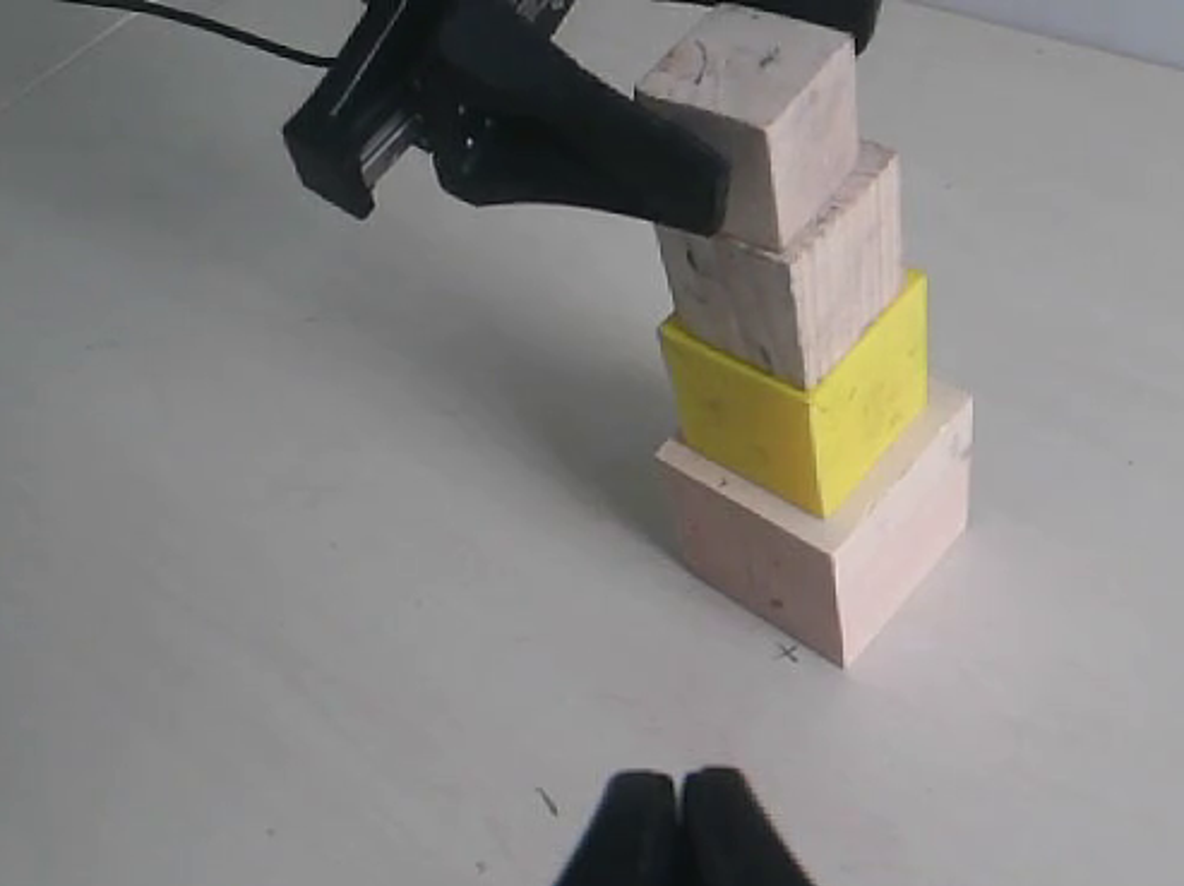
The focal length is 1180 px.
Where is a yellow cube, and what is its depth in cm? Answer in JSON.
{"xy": [803, 445], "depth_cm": 36.7}
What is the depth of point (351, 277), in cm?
63.5
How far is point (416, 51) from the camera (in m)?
0.336
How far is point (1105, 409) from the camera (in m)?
0.505
